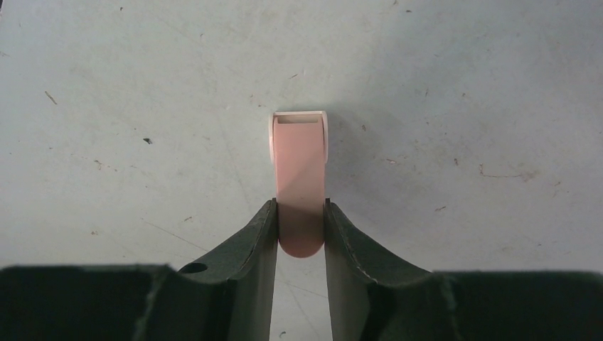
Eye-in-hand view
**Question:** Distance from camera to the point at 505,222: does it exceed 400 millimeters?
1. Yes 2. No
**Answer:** 2

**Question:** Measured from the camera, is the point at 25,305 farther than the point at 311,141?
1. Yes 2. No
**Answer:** 2

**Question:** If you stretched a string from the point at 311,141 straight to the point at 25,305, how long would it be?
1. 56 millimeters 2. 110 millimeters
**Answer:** 2

